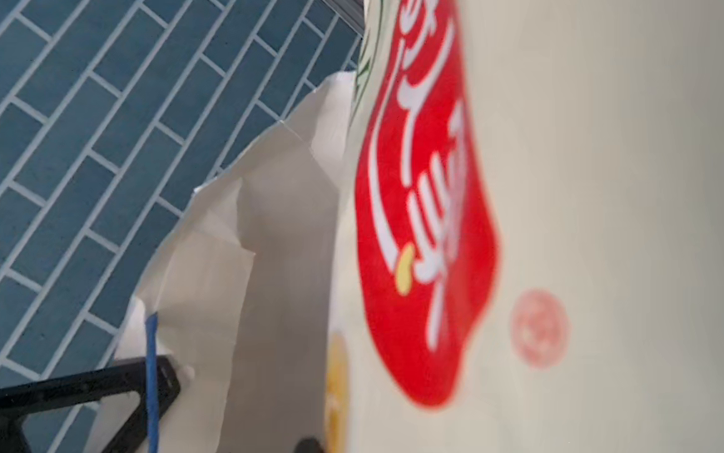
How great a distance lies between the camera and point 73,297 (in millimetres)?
530

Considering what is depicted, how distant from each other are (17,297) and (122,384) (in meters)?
0.374

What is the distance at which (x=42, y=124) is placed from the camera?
0.506 m

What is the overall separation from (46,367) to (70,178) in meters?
0.163

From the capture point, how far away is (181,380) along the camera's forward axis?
8.78 inches

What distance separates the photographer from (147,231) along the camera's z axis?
22.50 inches

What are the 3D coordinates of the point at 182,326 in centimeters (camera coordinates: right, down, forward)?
(-7.2, 3.5, 22.4)

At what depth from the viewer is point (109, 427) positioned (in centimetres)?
20.7

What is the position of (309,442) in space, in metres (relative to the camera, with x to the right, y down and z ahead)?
(-0.008, 0.029, 0.089)

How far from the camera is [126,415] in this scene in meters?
0.211

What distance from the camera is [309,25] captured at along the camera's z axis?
684mm

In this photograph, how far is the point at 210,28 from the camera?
23.81 inches

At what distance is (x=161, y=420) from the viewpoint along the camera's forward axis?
21.8 centimetres

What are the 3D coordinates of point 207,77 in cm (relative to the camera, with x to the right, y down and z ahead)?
(-17.6, -15.7, 60.5)
